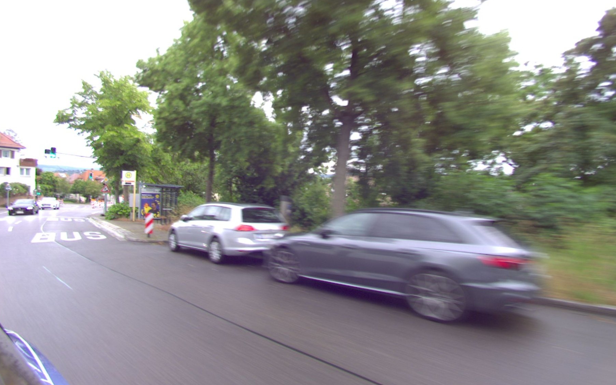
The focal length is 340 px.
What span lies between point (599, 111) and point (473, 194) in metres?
4.65

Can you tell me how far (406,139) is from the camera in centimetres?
1293

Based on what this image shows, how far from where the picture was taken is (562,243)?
626 centimetres

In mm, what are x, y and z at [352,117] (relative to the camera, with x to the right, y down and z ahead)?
(1221, -2005, 9363)

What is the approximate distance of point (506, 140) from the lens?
9036mm

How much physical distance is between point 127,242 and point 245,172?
8421 mm

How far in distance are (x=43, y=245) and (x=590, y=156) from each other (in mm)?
17093

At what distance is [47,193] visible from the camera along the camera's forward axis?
2757 inches

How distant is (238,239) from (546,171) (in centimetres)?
947

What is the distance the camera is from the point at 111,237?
550 inches

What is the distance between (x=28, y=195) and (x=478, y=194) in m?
74.8

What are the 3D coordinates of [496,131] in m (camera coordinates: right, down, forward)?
(4.13, -1.30, 7.44)

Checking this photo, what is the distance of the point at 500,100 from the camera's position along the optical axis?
7.50 m

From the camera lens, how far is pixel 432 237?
462 cm

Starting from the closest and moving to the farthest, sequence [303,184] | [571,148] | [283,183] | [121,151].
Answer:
1. [571,148]
2. [283,183]
3. [303,184]
4. [121,151]

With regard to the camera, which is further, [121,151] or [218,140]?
[121,151]

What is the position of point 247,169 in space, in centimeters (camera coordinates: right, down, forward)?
(-347, -128, 1930)

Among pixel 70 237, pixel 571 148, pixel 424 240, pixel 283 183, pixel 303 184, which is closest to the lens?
pixel 424 240

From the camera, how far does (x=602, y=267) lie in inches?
230

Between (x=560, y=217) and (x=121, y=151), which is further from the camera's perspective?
(x=121, y=151)

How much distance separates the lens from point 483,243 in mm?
4098

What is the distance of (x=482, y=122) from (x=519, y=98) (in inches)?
31.7

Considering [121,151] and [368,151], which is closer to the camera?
[368,151]
